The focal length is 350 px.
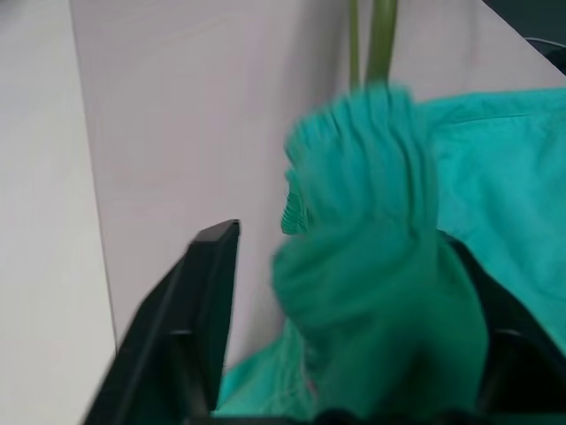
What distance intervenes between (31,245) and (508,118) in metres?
0.40

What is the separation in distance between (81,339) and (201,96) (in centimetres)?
23.1

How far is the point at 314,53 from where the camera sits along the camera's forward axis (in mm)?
316

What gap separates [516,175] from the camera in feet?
0.71

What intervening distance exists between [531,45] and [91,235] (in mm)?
387

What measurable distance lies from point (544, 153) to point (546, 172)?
1.3 cm

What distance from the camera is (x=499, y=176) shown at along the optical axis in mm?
220

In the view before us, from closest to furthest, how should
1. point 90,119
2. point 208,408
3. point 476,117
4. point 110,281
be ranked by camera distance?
point 208,408 → point 476,117 → point 110,281 → point 90,119

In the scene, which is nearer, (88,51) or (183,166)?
(183,166)

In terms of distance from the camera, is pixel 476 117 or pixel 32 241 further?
pixel 32 241

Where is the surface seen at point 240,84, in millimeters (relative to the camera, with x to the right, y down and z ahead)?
(-37, -117, 325)

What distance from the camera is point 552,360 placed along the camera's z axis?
0.06 meters

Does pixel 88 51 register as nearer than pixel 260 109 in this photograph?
No

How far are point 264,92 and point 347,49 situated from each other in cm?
8.1

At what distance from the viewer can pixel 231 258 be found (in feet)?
0.28

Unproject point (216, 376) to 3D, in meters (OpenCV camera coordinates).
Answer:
(-0.013, 0.034, 0.072)

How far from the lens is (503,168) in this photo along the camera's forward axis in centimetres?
22.1

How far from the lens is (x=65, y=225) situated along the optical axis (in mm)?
318

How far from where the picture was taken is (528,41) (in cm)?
26.8

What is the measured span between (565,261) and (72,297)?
0.35 meters

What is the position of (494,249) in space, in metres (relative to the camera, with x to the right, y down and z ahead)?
(0.126, 0.022, 0.205)

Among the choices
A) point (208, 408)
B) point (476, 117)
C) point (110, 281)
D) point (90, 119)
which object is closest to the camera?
point (208, 408)

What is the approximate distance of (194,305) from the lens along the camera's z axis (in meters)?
0.07
